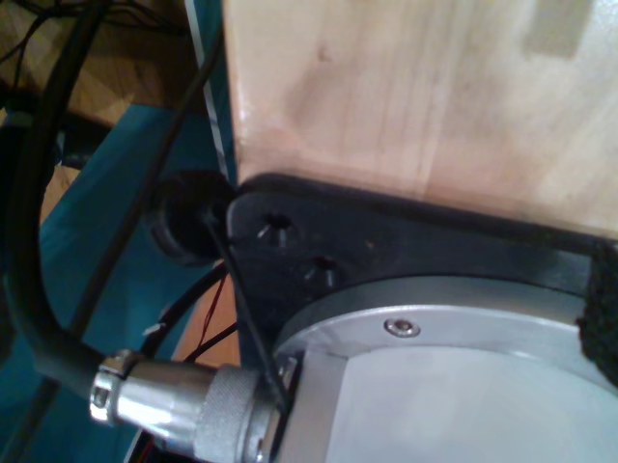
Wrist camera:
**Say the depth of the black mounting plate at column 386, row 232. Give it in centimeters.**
Roughly 12.9 cm

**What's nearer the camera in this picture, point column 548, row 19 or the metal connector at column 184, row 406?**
Point column 548, row 19

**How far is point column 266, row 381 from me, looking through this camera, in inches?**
Roughly 6.1 in

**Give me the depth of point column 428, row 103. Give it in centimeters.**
Roughly 10.9 cm

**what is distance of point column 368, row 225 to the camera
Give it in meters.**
Roughly 0.129 m

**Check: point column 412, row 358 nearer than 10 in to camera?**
Yes

